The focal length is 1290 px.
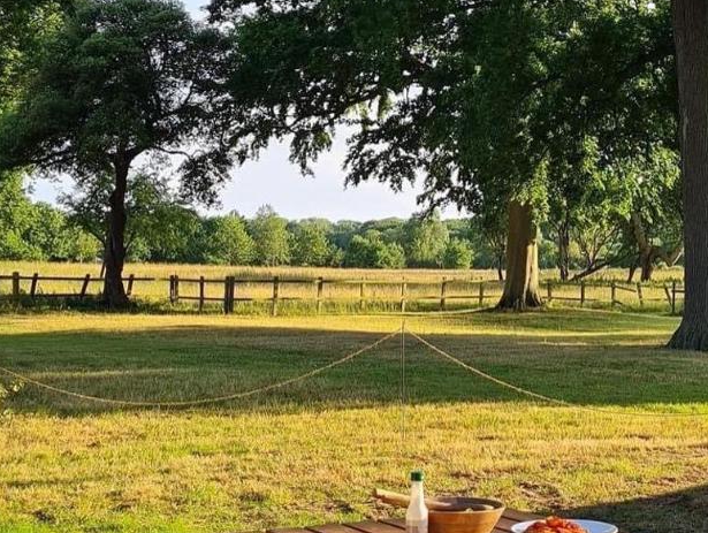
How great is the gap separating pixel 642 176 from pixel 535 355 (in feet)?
44.6

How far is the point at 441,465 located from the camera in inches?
396

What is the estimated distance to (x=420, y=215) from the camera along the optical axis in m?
35.1

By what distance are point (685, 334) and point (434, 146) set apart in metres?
10.0

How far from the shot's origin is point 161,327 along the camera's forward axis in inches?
1104

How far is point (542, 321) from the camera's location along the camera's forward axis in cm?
3057

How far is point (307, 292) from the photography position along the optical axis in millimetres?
36616

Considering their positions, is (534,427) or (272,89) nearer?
(534,427)

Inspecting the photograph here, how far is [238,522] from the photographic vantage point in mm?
8081

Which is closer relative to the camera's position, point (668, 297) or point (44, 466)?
point (44, 466)

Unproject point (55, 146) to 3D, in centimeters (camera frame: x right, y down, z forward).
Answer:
(-792, -319, 3500)

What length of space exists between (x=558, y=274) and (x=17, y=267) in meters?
35.2

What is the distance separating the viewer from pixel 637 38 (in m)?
23.0

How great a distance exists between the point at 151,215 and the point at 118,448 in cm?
2690

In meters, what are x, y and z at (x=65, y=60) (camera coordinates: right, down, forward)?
(-7.49, -5.35, 34.17)

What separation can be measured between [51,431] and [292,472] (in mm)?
3254

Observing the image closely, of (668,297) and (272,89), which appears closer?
(272,89)

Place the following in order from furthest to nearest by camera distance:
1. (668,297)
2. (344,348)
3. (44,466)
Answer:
(668,297) > (344,348) > (44,466)

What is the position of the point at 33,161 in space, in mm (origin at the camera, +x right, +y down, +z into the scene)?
(-8538, -2797, 35154)

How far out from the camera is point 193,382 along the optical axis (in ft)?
52.2

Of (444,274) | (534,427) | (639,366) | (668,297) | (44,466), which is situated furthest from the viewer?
(444,274)

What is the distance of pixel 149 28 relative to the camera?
34.1m

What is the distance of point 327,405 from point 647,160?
61.6 ft
